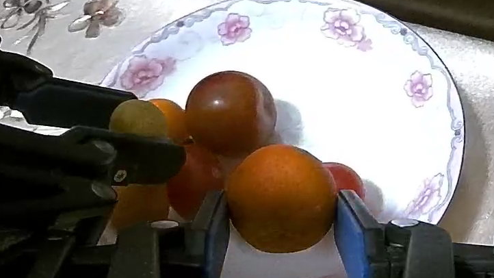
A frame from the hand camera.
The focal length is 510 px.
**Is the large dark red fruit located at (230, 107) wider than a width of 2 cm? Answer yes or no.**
yes

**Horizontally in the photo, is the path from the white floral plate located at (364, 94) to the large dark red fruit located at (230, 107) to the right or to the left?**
left

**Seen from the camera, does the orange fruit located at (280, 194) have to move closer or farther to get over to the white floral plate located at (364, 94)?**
farther

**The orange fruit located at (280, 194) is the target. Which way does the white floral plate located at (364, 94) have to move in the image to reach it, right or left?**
left

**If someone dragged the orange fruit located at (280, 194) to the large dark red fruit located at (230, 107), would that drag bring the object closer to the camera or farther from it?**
farther

